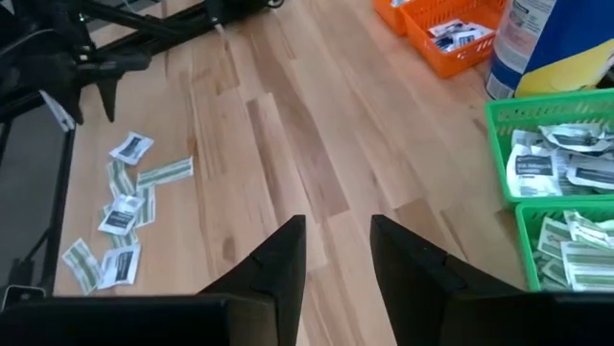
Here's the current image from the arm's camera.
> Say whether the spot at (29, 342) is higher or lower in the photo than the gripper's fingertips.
Lower.
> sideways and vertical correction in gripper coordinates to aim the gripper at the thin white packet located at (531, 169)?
Right: 196 mm, down: 44 mm.
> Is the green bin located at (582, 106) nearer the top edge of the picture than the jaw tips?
Yes.
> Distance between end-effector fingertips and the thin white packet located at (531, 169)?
268 mm.
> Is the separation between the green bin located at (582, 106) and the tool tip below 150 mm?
No.
